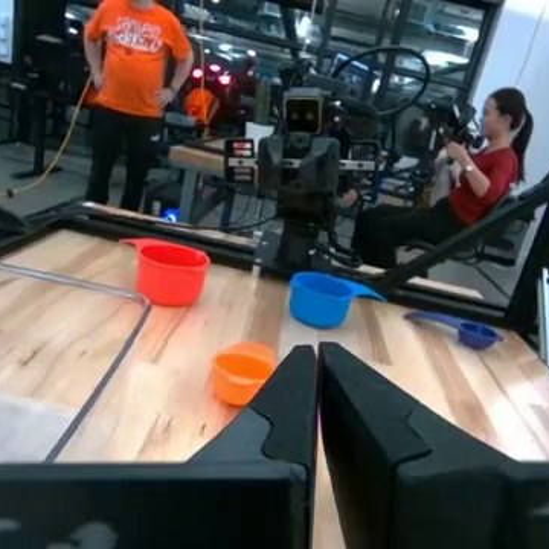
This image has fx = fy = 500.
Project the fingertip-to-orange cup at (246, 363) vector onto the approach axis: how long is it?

305 mm

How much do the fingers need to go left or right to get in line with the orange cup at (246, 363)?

Left by 33 mm

